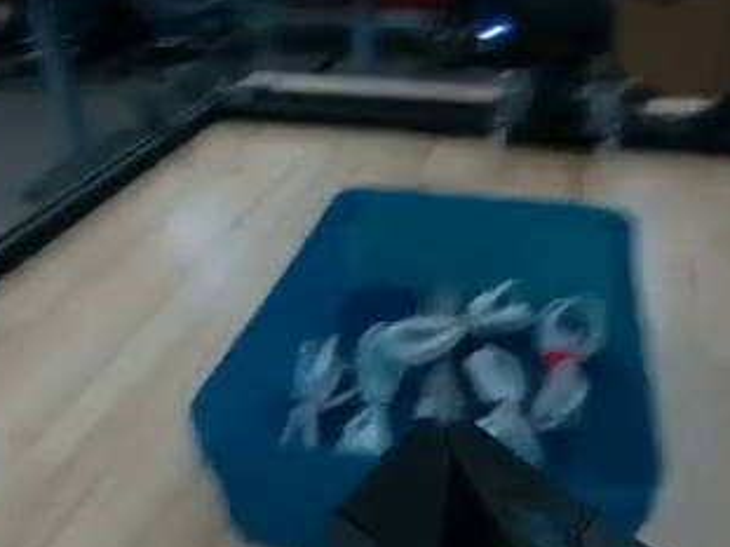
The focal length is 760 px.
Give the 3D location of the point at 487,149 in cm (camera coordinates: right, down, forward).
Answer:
(12.9, -13.0, 81.1)

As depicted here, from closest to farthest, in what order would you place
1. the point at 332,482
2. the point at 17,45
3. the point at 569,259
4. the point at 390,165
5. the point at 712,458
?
the point at 332,482, the point at 712,458, the point at 569,259, the point at 390,165, the point at 17,45

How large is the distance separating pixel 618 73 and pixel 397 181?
0.257m

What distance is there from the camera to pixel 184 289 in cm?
54.6

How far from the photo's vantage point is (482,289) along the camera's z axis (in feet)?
1.528

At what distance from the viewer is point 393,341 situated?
398mm

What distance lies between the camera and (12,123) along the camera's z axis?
12.437 feet

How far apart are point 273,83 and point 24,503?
0.697 metres

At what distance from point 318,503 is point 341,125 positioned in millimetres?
623

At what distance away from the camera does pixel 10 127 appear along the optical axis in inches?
146.44

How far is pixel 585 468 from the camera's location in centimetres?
36.7

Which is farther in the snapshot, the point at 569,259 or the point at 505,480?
the point at 569,259

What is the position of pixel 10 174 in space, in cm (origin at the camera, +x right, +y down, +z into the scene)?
(-145.8, -40.1, 319.9)

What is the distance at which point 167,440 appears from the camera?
0.404 m

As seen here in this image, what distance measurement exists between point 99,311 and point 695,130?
598mm

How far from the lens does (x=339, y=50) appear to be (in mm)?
3501

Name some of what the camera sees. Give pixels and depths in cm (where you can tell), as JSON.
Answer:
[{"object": "red band", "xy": [559, 358]}, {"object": "tray", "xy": [592, 254], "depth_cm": 44.3}]

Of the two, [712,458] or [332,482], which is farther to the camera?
[712,458]
